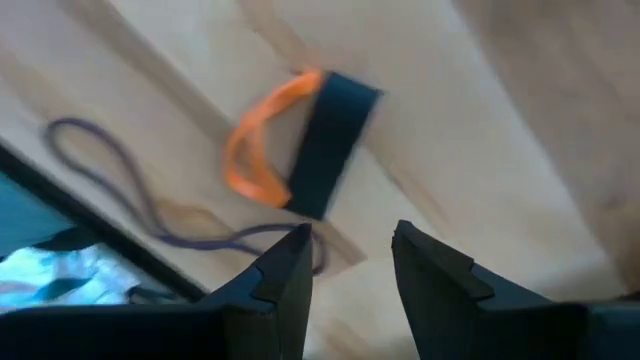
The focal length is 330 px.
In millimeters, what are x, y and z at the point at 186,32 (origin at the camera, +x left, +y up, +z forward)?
(49, 51, 113)

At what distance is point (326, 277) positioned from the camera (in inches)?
6.70

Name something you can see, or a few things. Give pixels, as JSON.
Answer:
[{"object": "thin dark cord", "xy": [119, 200]}]

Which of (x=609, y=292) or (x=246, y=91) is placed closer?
(x=246, y=91)

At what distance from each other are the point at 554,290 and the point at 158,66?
0.654ft

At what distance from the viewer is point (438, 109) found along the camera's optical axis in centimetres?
11.6

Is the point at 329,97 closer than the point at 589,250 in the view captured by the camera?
Yes

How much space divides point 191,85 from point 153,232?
3.42 inches

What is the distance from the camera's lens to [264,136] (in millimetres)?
131

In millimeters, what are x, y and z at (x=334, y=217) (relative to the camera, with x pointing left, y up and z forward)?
(-4, -17, 148)

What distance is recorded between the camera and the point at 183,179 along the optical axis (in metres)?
0.15

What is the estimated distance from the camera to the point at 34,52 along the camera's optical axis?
0.406 ft

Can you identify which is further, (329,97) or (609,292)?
(609,292)

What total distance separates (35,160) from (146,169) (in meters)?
0.06

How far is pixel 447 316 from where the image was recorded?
68 mm

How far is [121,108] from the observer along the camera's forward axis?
132 millimetres

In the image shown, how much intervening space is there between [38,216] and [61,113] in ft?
0.24

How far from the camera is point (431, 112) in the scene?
11.7 centimetres
